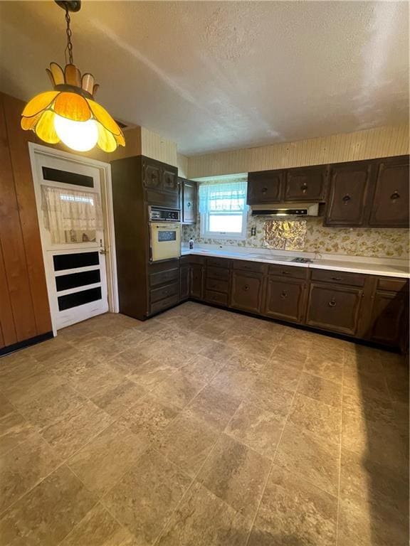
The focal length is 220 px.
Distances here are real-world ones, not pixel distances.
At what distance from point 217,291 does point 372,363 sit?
2190 mm

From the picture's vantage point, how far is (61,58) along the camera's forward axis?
5.43 feet

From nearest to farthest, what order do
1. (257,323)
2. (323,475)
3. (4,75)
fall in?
(323,475)
(4,75)
(257,323)

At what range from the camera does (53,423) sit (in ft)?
5.32

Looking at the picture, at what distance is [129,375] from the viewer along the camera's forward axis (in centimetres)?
213

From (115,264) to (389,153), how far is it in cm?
381

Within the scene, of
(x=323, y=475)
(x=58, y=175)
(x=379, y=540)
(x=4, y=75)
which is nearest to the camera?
(x=379, y=540)

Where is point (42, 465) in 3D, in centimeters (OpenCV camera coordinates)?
(-98, 116, 134)

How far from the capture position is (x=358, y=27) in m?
1.30

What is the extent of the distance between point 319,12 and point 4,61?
2195mm

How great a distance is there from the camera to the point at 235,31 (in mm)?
1352

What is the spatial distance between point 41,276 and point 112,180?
5.19 feet

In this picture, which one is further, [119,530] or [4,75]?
[4,75]

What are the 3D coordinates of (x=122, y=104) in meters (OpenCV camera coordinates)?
(-0.82, -1.69, 2.23)

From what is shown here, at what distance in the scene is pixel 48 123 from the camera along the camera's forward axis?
135cm

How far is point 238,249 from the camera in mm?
4059

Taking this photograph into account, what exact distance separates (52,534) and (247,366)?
1736 mm

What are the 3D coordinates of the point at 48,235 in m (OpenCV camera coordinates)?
(-1.88, -0.45, 2.68)

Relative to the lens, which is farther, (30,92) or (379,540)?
(30,92)

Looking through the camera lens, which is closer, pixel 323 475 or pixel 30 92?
pixel 323 475

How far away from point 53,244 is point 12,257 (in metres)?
0.48

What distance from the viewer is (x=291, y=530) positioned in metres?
1.08

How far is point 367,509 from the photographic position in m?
1.17
